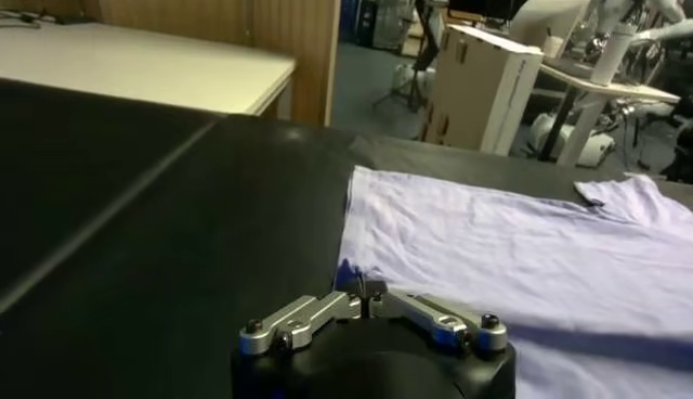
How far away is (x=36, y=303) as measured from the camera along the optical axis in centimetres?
25.0

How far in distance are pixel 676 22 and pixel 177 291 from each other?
3.021 meters

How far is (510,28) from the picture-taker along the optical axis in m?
2.686

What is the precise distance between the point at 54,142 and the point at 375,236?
42.2cm

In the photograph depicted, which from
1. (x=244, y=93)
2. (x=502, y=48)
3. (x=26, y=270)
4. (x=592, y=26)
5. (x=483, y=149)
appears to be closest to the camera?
(x=26, y=270)

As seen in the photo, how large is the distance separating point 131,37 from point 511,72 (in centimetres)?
113.9

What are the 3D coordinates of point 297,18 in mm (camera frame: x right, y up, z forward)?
(-146, 535, 1048)

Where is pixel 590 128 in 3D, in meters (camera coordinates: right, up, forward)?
(0.983, 0.289, 1.420)

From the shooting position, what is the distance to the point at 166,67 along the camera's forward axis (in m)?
0.807

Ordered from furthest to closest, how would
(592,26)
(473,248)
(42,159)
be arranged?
(592,26), (42,159), (473,248)

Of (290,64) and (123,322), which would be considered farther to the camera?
(290,64)

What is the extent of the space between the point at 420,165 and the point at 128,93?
0.534 m

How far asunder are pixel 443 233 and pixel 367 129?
252.5cm

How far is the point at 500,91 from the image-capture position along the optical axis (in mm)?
1125

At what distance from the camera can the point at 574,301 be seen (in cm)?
32.0

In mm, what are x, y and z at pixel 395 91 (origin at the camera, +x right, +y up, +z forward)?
(520, 1146, 3758)

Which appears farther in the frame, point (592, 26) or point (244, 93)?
point (592, 26)

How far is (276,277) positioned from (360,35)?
21.491ft

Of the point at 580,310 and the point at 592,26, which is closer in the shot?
the point at 580,310

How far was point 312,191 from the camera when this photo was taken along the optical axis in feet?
1.401

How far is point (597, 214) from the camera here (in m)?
0.460

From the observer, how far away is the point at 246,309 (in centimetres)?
26.9

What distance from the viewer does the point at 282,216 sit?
1.238 feet
